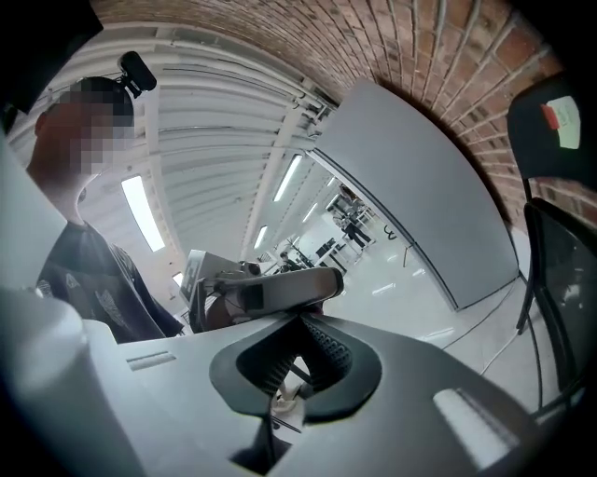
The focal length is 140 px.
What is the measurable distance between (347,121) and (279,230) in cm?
351.9

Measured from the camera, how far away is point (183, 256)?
2381mm

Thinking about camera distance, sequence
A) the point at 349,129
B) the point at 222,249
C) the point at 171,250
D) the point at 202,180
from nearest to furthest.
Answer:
1. the point at 349,129
2. the point at 202,180
3. the point at 171,250
4. the point at 222,249

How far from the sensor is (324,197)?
165.98 inches

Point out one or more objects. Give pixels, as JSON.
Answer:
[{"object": "chair", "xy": [541, 147]}]

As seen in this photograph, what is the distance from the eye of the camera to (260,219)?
3.834m

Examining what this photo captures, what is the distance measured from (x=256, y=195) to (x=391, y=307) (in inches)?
132.98

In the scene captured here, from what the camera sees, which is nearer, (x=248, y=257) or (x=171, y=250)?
(x=171, y=250)

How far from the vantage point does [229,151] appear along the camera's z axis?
5.778 feet

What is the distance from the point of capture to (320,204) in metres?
4.277

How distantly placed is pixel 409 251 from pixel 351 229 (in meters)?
3.237

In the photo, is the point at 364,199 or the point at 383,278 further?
the point at 383,278

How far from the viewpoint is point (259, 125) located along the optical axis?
5.723ft

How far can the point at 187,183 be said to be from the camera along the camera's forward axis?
1.616 meters

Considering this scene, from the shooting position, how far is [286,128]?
2.042 meters

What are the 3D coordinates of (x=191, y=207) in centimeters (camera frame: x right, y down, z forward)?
(-182.7, -61.3, 198.8)

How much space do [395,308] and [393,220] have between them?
112.8 cm

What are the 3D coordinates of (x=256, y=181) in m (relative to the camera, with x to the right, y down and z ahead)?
(-0.941, -1.361, 2.843)
